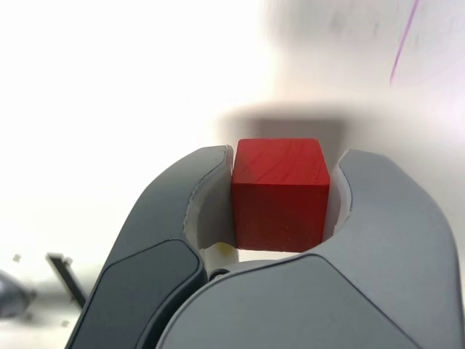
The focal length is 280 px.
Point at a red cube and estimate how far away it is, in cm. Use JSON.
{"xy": [280, 185], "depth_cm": 10.9}
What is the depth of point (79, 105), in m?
0.197
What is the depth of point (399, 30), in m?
0.145
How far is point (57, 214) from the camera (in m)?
0.264
